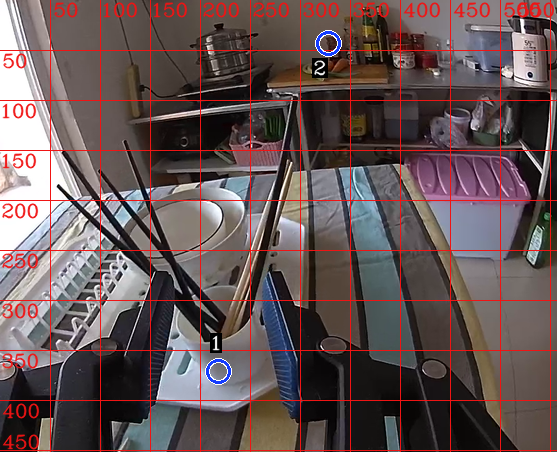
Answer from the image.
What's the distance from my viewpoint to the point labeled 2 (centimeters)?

137.7

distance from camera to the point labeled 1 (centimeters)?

26.2

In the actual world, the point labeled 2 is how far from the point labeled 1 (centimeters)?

148.3

